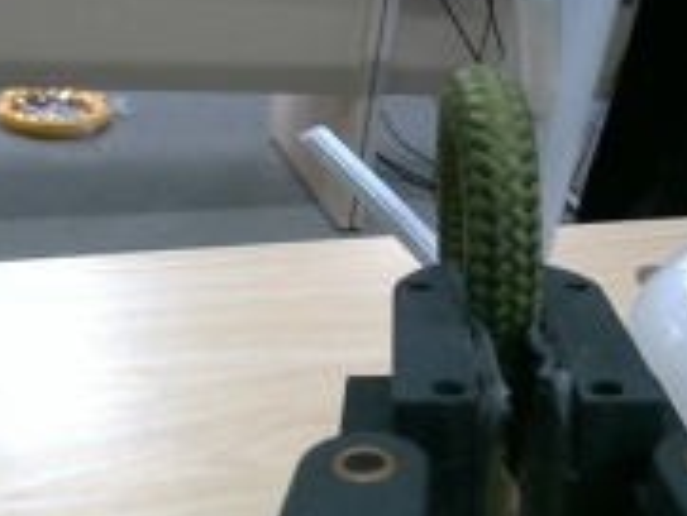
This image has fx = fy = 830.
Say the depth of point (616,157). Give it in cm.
153 cm from the camera.
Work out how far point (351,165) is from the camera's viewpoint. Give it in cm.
Somewhere near 20 cm.
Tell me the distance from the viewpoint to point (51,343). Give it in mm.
Somewhere near 379 mm.
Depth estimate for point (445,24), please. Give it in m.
Roughly 1.74 m.
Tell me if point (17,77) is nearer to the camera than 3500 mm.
Yep.
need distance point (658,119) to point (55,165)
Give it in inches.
That's roughly 53 in.
